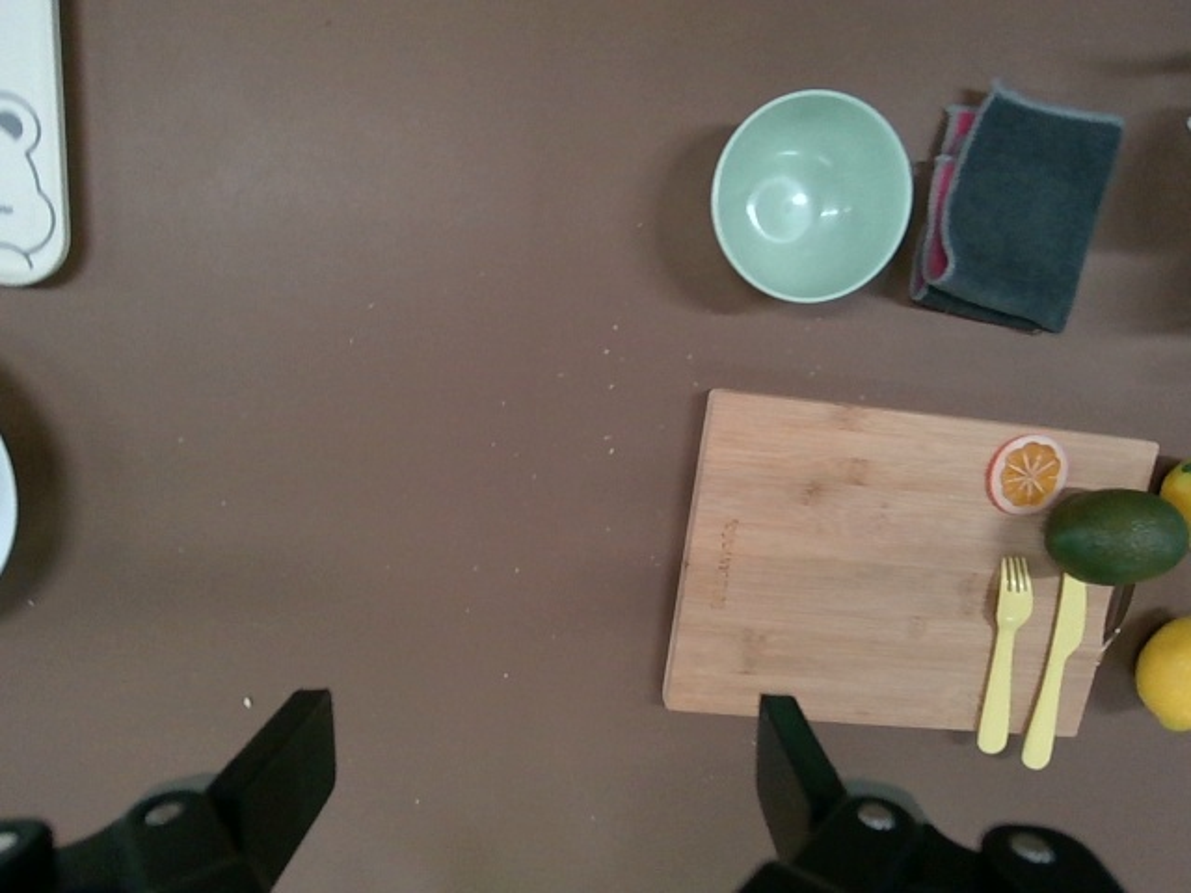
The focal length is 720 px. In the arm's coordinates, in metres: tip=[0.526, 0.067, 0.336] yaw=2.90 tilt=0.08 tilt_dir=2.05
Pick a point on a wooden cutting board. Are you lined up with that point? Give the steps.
Wooden cutting board: pixel (849, 538)
Where the gripper would land: (552, 449)
Offset right in the picture: about 0.208 m
Offset up in the picture: about -0.067 m
Picture right, in the arm's axes = (cos(yaw), sin(yaw)) = (cos(2.90), sin(2.90)) = (-0.971, 0.239)
Picture up, in the arm's axes = (-sin(yaw), cos(yaw)) = (-0.239, -0.971)
Move = offset right * picture right + offset up * picture up = 0.208 * (-0.971, 0.239) + (-0.067) * (-0.239, -0.971) = (-0.186, 0.115) m
New position = tip + move = (0.526, 0.067) + (-0.186, 0.115) = (0.340, 0.182) m
Length of the move = sqrt((-0.186)^2 + 0.115^2) = 0.219 m
Lined up (within 0.02 m)? 0.219 >= 0.02, so no
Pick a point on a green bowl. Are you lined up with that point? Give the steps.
Green bowl: pixel (812, 186)
Where the gripper would land: (552, 449)
Offset right in the picture: about 0.168 m
Offset up in the picture: about 0.169 m
Picture right, in the arm's axes = (cos(yaw), sin(yaw)) = (cos(2.90), sin(2.90)) = (-0.971, 0.239)
Picture up, in the arm's axes = (-sin(yaw), cos(yaw)) = (-0.239, -0.971)
Move = offset right * picture right + offset up * picture up = 0.168 * (-0.971, 0.239) + 0.169 * (-0.239, -0.971) = (-0.204, -0.124) m
New position = tip + move = (0.526, 0.067) + (-0.204, -0.124) = (0.322, -0.057) m
Length of the move = sqrt((-0.204)^2 + (-0.124)^2) = 0.239 m
Lined up (within 0.02 m)? 0.239 >= 0.02, so no
